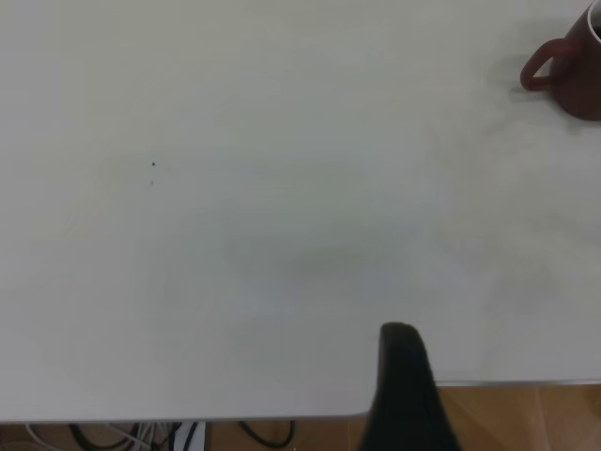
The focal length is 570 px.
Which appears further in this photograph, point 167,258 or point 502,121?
point 502,121

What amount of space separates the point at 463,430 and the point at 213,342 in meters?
1.11

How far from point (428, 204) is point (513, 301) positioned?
0.11 metres

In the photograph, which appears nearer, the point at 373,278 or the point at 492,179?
the point at 373,278

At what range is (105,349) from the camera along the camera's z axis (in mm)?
472

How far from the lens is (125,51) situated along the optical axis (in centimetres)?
60.4

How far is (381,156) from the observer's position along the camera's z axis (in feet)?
1.80

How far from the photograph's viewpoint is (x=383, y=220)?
20.43 inches

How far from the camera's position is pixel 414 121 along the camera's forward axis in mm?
564

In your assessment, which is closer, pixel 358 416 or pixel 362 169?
pixel 358 416

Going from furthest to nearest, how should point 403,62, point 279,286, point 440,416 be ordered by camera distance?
point 403,62 > point 279,286 > point 440,416

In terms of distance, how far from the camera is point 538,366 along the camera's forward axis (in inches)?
18.22

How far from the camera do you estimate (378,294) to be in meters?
0.49

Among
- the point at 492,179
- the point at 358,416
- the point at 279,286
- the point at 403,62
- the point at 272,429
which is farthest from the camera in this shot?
the point at 272,429

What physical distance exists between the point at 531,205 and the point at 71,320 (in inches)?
16.21

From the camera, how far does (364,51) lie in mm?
601

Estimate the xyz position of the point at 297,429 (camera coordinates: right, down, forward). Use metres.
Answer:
(-0.023, 0.472, 1.380)

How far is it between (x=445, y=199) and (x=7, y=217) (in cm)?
39.6

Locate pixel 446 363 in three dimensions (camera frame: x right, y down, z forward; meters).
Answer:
(0.112, 0.105, 0.464)

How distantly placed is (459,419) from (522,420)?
0.495 feet

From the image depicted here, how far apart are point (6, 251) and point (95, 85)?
189 mm

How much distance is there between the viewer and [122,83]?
587mm

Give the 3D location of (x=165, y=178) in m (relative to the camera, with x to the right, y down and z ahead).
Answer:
(-0.132, -0.050, 0.539)
